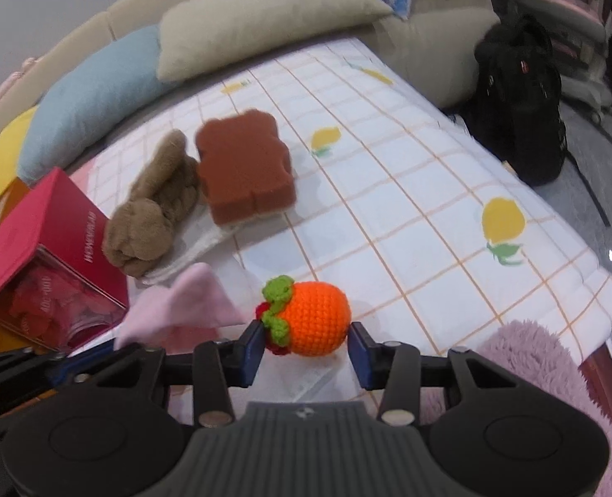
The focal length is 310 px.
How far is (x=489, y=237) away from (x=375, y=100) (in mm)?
217

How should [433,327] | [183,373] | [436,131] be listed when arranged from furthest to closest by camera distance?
[436,131], [433,327], [183,373]

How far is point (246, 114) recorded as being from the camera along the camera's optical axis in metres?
0.269

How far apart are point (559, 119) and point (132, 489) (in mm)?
949

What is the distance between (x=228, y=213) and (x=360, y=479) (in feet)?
0.664

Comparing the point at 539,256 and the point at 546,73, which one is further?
the point at 546,73

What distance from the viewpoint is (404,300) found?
0.202 meters

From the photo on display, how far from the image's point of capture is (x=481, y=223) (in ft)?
0.707

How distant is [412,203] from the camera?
24.1cm

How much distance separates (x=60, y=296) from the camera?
0.200 metres

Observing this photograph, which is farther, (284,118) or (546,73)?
(546,73)

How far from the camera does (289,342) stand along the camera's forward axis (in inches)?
5.25

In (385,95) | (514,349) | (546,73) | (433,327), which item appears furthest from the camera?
(546,73)

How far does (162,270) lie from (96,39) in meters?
1.172

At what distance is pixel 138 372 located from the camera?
7.5 cm

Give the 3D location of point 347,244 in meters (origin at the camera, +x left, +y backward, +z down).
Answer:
(-0.032, -0.236, -0.003)

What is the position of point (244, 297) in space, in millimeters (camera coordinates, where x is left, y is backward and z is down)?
(47, -233, 37)

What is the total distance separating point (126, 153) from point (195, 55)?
20.2 cm

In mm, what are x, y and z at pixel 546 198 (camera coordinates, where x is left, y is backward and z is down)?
(-647, -644, -140)

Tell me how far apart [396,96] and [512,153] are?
45.3cm

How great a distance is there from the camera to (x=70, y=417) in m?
0.043

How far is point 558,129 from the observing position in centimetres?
56.8

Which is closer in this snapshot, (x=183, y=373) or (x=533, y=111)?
(x=183, y=373)
